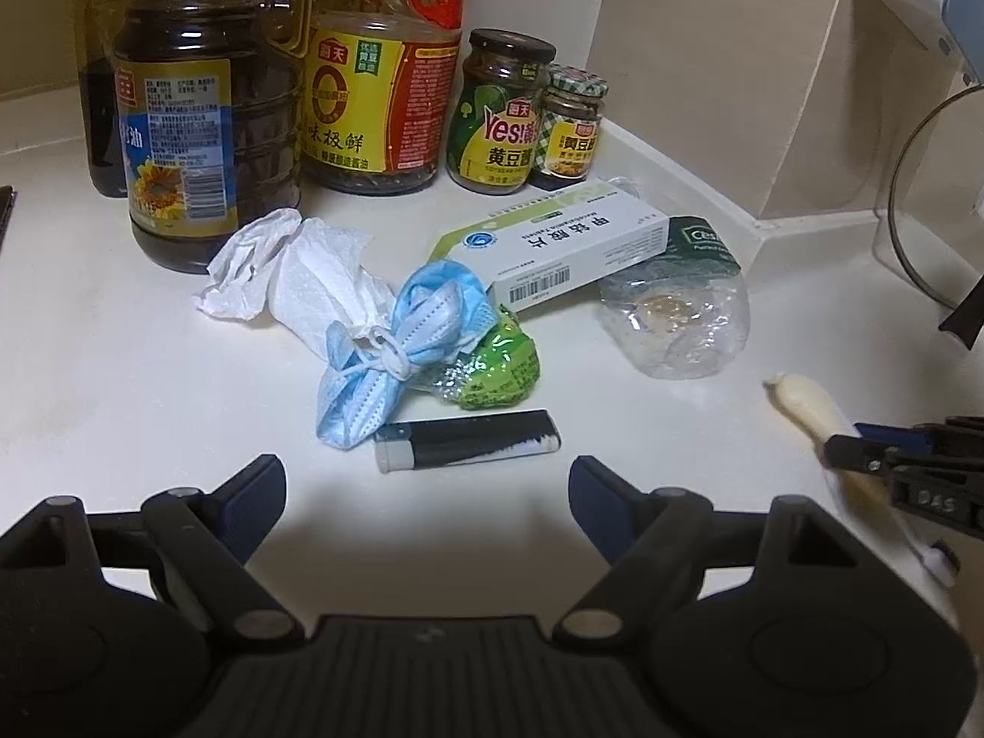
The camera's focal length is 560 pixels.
(1) Would sliding the dark oil bottle at (196, 100) a little leftward in the image bring it nearer to the big soy-sauce jug at (380, 77)?
Solution: no
(2) To decrease the gap between the smaller checked-lid jar at (574, 126) and the knotted blue mask at (395, 352) by moving only the smaller checked-lid jar at (574, 126), do I sweep it left or right in the image?
Solution: left
(3) With view-space z negative in front of the camera, would the smaller checked-lid jar at (574, 126) or the knotted blue mask at (395, 352) have a z of greater magnitude? Answer the knotted blue mask at (395, 352) or the smaller checked-lid jar at (574, 126).
Solution: the smaller checked-lid jar
(4) If the gripper is at the image centre, which way, right or left, must it move in the image to get away from the dark oil bottle at (196, 100)?
Solution: right
(5) Sweeping a vertical line from the image's left edge toward its right, would it reach the smaller checked-lid jar at (574, 126) before the crumpled tissue at (293, 277)?
Solution: no
(6) Pulled directly away from the camera, would the dark oil bottle at (196, 100) lead the way ahead of the green-label jar at (504, 111)?
Solution: no
